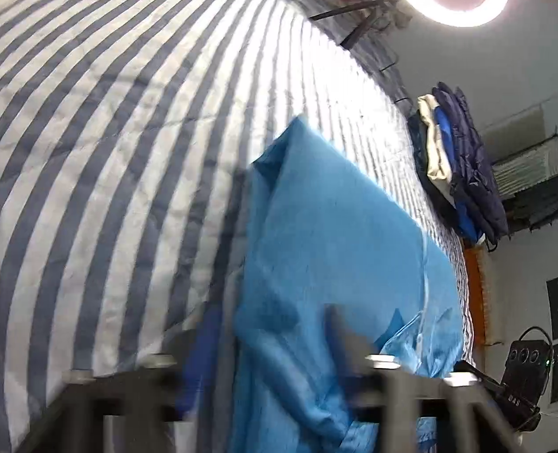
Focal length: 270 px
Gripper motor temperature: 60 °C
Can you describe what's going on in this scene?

A gripper is held over a bed-like surface with a patterned cover, and a piece of blue cloth lies in front of it. In the background there is a pile of dark and light fabric, a bright ring-shaped light and a black device with a cable at the right edge.

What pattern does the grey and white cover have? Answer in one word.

Stripes

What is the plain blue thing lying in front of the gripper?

A piece of blue fabric

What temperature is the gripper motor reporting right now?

60 °C

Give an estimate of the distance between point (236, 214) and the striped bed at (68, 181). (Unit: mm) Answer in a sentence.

That's roughly 109 millimetres.

